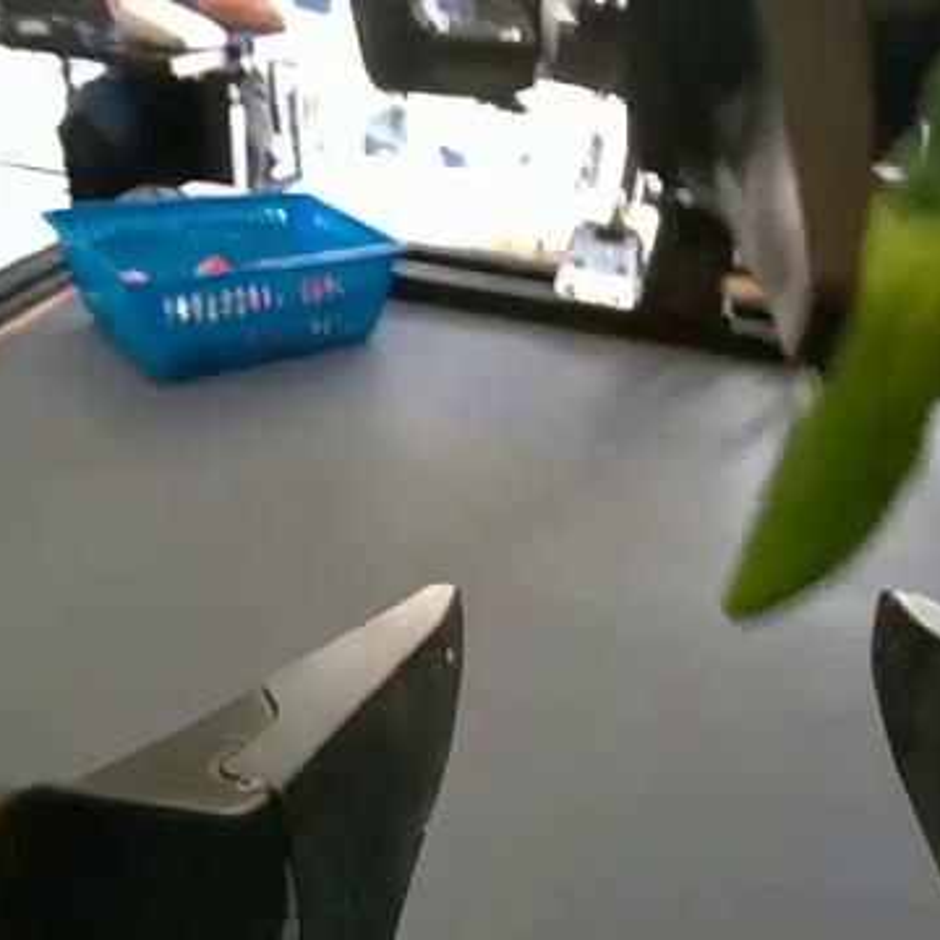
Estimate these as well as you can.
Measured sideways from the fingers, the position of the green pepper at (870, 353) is 1.8 centimetres right.
